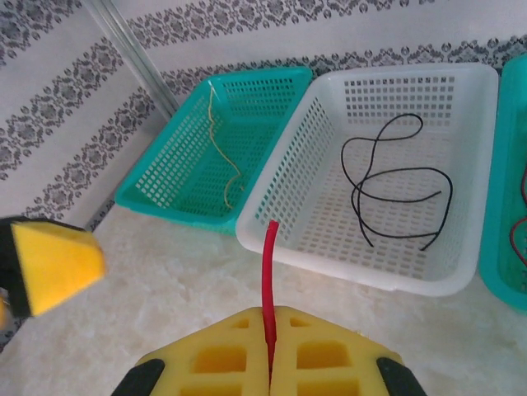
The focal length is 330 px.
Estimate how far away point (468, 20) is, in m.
0.46
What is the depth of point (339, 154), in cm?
56.4
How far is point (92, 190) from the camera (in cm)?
75.6
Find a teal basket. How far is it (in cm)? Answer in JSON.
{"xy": [176, 183], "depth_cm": 64.3}
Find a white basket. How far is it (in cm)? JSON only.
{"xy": [302, 190], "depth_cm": 51.2}
